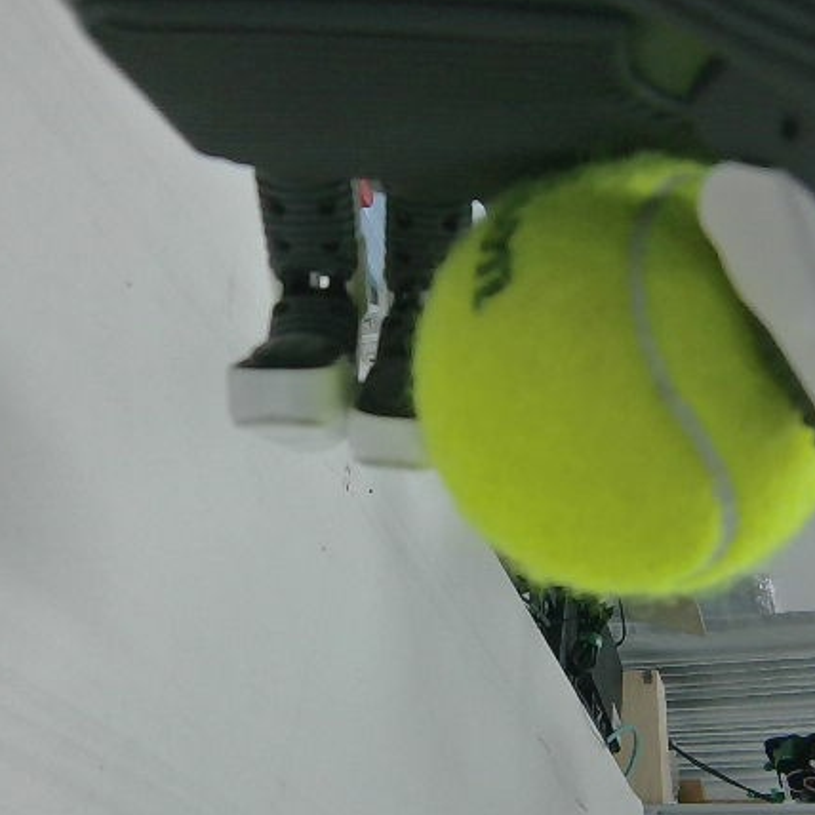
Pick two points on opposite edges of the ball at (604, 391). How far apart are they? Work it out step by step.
Real span ≈ 5.6 cm
Edge pixels: (513, 190), (696, 594)
Span in the image = √((696 - 513)² + (594 - 190)²) = 444 px
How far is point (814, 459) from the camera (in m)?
0.107
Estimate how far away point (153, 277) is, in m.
0.450
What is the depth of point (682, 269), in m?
0.095
